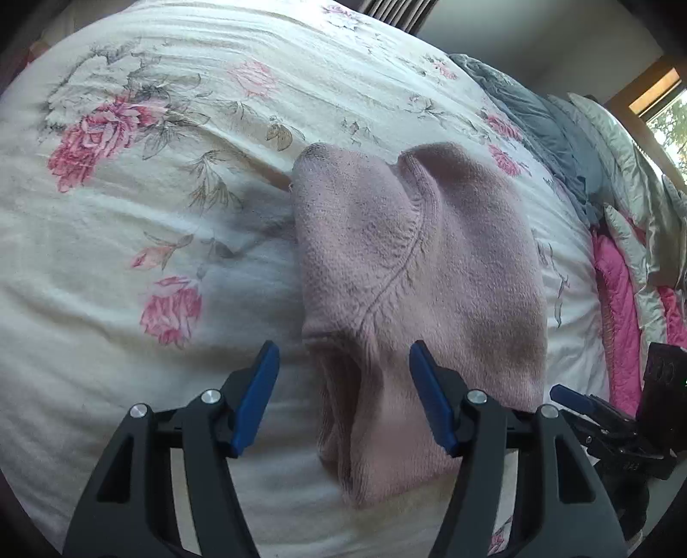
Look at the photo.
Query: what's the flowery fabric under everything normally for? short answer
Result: covering a bed
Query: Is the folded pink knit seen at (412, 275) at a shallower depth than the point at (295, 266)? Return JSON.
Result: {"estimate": true}
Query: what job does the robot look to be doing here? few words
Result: handling or folding a garment
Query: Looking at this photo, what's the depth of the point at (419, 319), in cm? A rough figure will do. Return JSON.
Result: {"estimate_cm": 15}
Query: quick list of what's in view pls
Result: pink knit garment, floral sheet, gripper fingers, piled bedding, part of a window, another gripper at right
